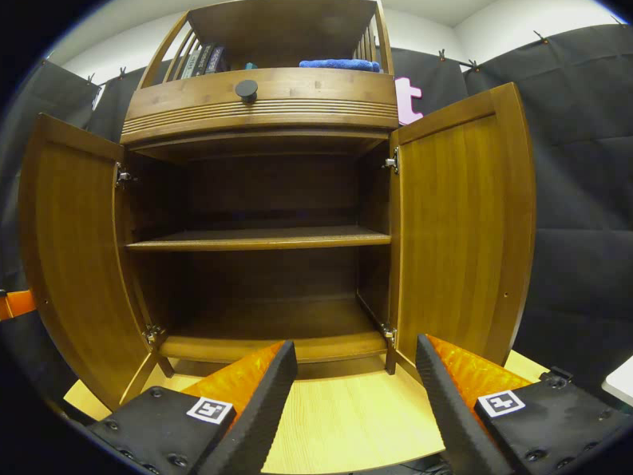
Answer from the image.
Estimate the real-world distance between the point at 425,102 and the point at 291,325. Use inches. A rough figure will do. Answer: around 48 inches
Work out which of the point at 159,279 and the point at 239,397 is closer to the camera. Answer: the point at 239,397
Please report the distance between the lens and the point at 331,426. Use inches. A rough figure will do. Answer: around 14 inches
Find the distance between the point at 425,102 and the camera. Use inches. A rough figure will do. Answer: around 39 inches
What's the depth to the point at 498,110 in inches? A rough figure will do. Answer: around 8 inches
